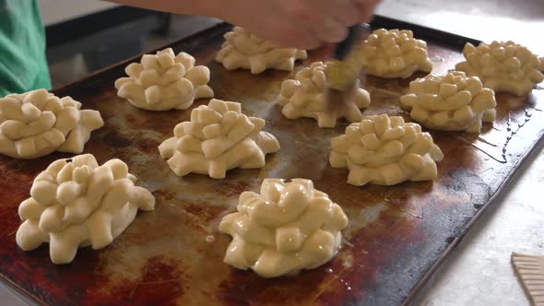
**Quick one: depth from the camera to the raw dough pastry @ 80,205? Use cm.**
I'd estimate 60.1 cm.

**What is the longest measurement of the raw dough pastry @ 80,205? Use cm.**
9.5 cm end to end.

